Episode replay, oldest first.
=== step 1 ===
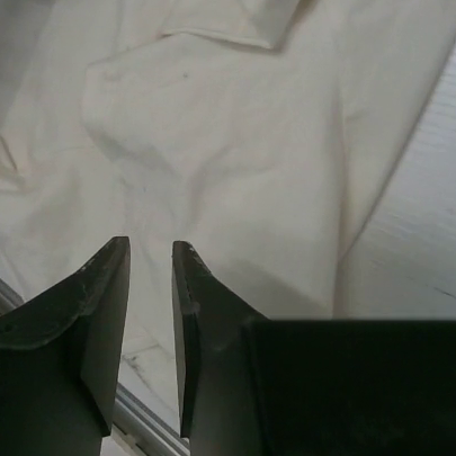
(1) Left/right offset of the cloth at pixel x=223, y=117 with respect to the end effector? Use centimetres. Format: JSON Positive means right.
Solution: {"right_cm": 3.2}
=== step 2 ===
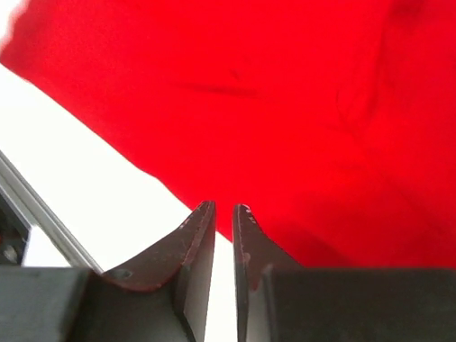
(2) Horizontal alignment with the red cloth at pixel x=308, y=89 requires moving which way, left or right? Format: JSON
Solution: {"estimate": "right"}
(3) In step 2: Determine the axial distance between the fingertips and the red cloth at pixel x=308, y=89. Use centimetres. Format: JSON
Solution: {"estimate_cm": 9.2}
